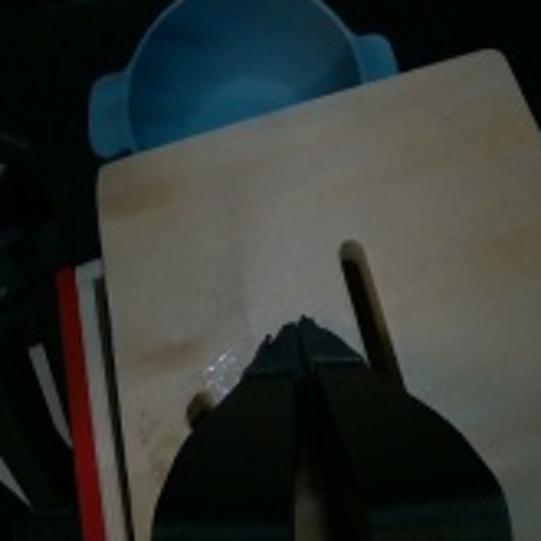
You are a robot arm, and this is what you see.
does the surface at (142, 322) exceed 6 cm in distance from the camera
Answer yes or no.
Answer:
yes
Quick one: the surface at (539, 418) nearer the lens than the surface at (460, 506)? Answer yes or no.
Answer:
no
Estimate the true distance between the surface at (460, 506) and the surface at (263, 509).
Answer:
2.8 cm
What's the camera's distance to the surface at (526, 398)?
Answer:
12.7 cm
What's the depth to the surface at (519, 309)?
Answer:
13.5 cm
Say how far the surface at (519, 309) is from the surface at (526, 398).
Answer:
1.8 cm
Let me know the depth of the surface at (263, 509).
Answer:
7.3 cm
